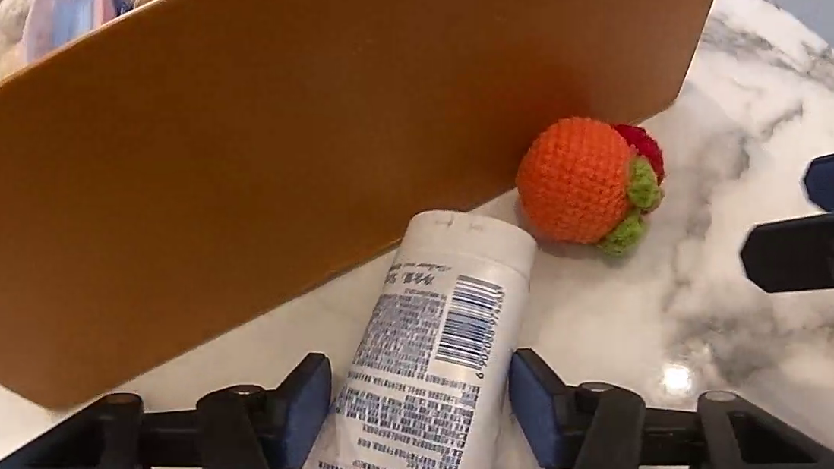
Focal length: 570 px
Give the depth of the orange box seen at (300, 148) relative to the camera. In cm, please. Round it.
approximately 13 cm
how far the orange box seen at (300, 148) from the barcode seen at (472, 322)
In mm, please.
approximately 60 mm
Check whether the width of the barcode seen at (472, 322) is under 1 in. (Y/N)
Y
